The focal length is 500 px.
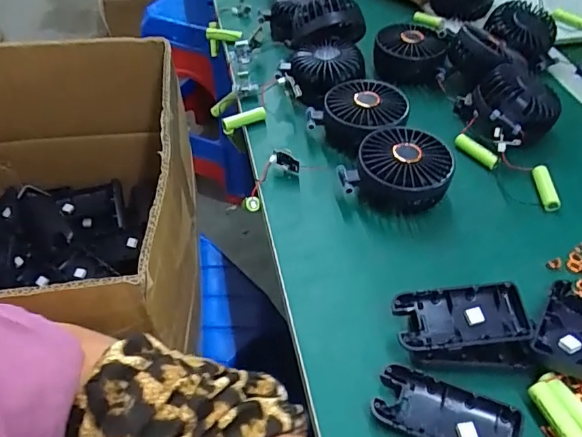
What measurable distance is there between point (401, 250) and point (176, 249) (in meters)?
0.194

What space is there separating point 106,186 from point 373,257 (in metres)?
0.406

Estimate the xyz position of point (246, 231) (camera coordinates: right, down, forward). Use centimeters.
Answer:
(-12.3, 3.6, 138.9)

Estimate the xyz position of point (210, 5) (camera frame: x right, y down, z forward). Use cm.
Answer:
(-19.2, -50.4, 119.3)

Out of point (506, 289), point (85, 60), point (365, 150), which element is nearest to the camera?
point (506, 289)

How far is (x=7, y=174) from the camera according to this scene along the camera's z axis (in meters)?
0.650

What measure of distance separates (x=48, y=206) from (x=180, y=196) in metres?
0.299

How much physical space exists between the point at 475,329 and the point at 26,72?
1.745 ft

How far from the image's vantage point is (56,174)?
662mm

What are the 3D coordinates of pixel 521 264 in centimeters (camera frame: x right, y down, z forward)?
(19.8, 4.0, 42.7)

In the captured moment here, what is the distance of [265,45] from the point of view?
64.5 centimetres

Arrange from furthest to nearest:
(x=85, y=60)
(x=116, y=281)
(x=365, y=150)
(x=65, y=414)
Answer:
(x=85, y=60) → (x=365, y=150) → (x=116, y=281) → (x=65, y=414)

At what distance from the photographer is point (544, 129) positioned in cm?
50.4

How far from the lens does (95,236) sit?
623 millimetres

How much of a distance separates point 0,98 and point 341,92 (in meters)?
0.408

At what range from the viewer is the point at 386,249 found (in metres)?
0.440

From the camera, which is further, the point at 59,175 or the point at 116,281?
the point at 59,175

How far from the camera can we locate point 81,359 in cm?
26.6

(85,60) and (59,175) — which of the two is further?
(59,175)

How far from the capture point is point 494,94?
0.516 metres

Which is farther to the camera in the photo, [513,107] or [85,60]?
[85,60]

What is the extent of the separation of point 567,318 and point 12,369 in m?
0.373

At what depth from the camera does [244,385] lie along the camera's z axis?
0.262 m
